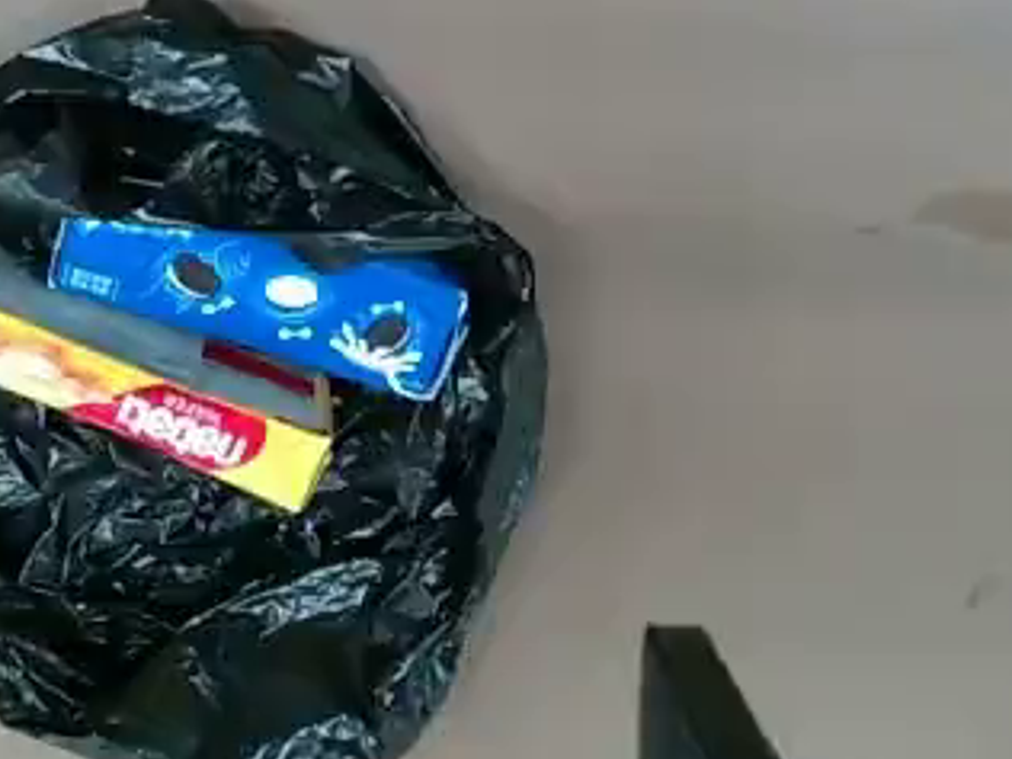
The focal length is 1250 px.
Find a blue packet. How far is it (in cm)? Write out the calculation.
Position in the image: (376, 321)
Opposite edges: (65, 224), (458, 343)
Apparent size = √((458 - 65)² + (343 - 224)²) = 411 px
Actual size ≈ 17.5 cm
Distance = focal length · actual size / apparent size = 1250 · 17.5 / 411 = 53.2 cm
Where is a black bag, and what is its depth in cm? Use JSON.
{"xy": [196, 638], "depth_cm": 61.9}
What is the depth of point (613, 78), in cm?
57.0
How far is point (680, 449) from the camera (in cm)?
62.1
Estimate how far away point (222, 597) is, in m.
0.630
